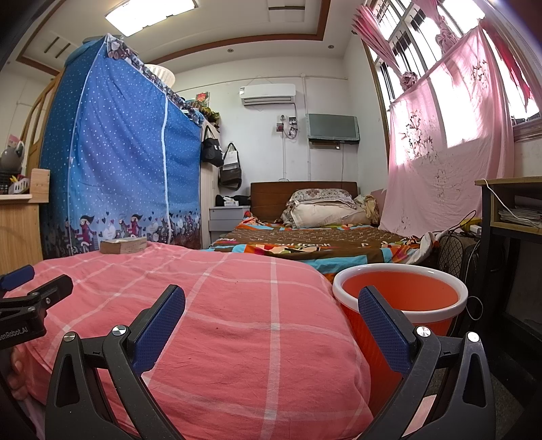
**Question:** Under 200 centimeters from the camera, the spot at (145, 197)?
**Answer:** yes

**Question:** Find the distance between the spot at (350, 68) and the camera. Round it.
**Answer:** Somewhere near 227 centimeters.

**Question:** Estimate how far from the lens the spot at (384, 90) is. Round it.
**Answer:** Somewhere near 160 centimeters.

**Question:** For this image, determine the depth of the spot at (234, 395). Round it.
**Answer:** It's roughly 12 centimeters from the lens.

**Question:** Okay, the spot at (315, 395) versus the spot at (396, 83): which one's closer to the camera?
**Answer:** Looks like the spot at (315, 395).

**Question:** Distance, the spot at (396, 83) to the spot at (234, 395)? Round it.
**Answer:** About 240 centimeters.

